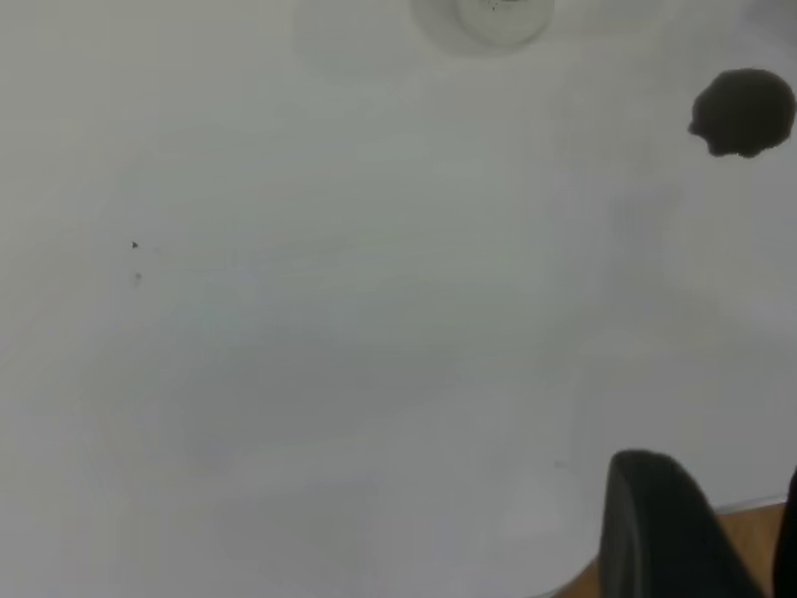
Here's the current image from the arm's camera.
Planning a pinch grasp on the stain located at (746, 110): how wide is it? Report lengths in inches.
~2.3 in.
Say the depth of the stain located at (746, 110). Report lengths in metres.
~0.572 m.
